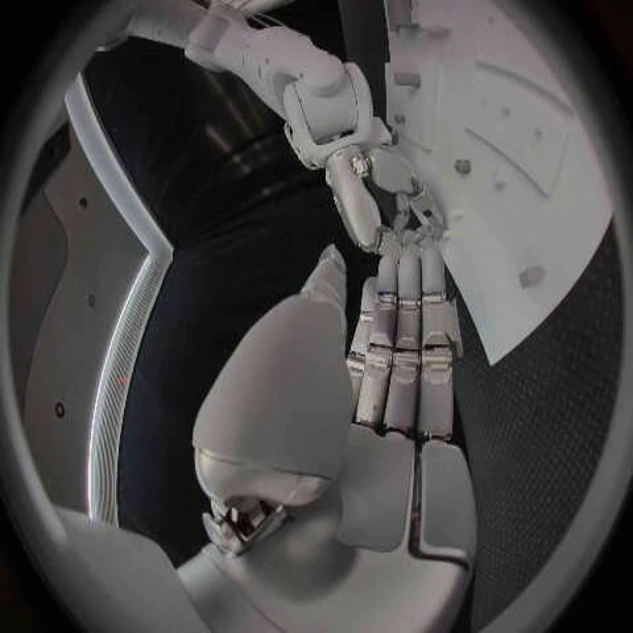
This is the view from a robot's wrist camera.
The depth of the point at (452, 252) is 8.0 in.
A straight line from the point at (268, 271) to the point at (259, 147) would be 29.7 in long.
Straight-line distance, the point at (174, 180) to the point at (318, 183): 47.2 in.
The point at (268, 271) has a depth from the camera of 41.1 in.
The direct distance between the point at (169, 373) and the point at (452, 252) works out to 57.7 in.
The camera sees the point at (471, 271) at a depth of 6.9 in.
